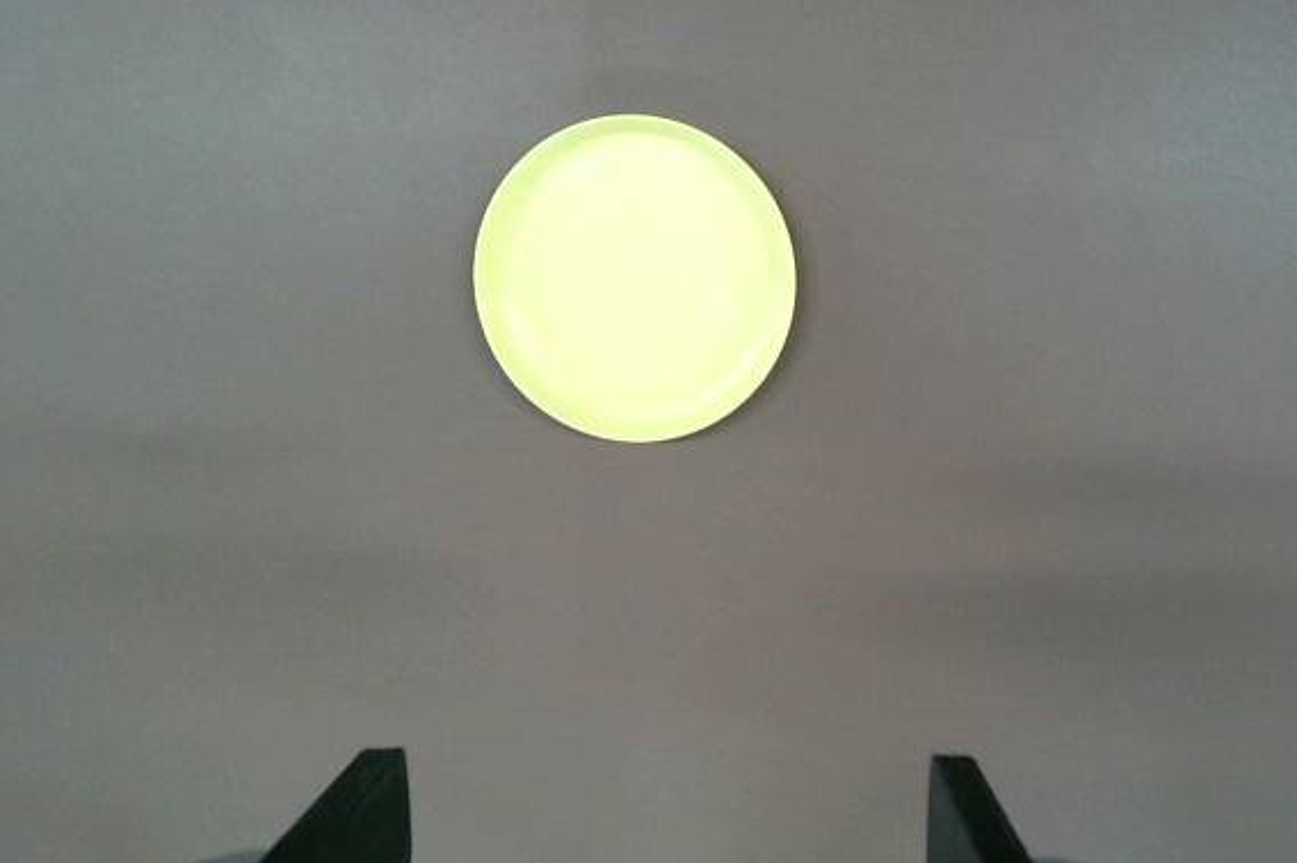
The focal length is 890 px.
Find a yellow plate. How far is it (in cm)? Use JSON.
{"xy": [635, 270], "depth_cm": 51.1}
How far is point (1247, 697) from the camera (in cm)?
57.0
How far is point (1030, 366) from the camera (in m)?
0.523
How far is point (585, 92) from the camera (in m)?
0.494
